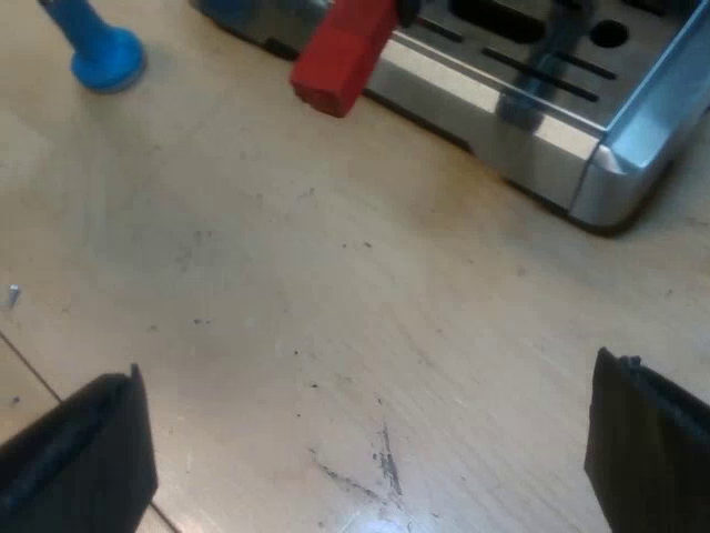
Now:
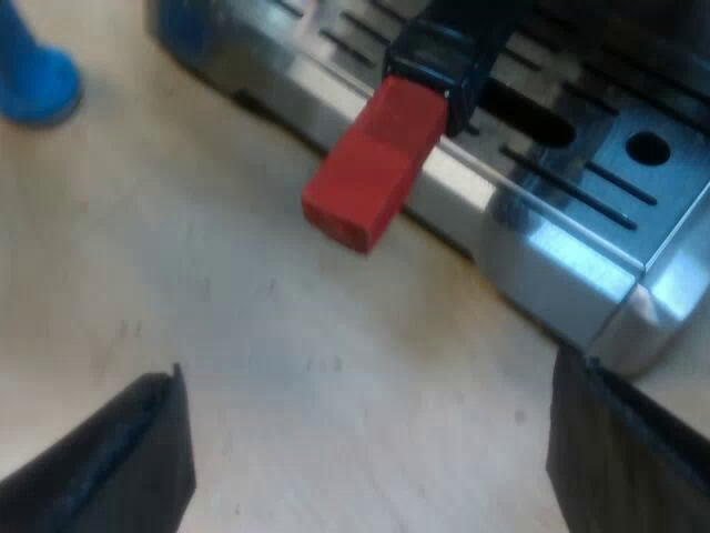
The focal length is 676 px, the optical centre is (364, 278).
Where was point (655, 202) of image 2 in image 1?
[615, 77]
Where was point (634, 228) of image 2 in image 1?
[596, 99]
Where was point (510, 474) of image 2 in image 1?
[512, 316]
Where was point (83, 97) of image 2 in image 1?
[148, 63]
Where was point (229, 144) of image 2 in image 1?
[267, 86]
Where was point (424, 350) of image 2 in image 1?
[438, 230]
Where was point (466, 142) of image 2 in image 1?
[451, 49]
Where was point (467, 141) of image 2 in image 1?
[451, 48]
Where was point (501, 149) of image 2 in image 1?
[482, 51]
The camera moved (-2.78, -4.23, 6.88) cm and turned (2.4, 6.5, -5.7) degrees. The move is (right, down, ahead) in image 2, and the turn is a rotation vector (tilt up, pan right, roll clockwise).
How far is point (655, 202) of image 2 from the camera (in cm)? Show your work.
Same point in image 1: (615, 77)
Lens distortion: small
Corrected for the turn = (615, 77) rotated by (-2.4, -6.5, 5.7) degrees = (545, 135)
Parallax in x = 545 - 655 = -110 px
Pixels from centre = 545 - 364 = 181 px
Depth = (focal length × move right - pixels from centre × move ahead) / parallax = (676 × (-2.78) - 181 × 6.88) / (-110) = (-1879.28 - 1245.28) / (-110) = -3124.56 / (-110) = 28.4 cm
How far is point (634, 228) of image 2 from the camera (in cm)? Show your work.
Same point in image 1: (596, 99)
Lens distortion: small
Corrected for the turn = (596, 99) rotated by (-2.4, -6.5, 5.7) degrees = (526, 153)
Parallax in x = 526 - 634 = -108 px
Pixels from centre = 526 - 364 = 162 px
Depth = (focal length × move right - pixels from centre × move ahead) / parallax = (676 × (-2.78) - 162 × 6.88) / (-108) = (-1879.28 - 1114.56) / (-108) = -2993.84 / (-108) = 27.7 cm
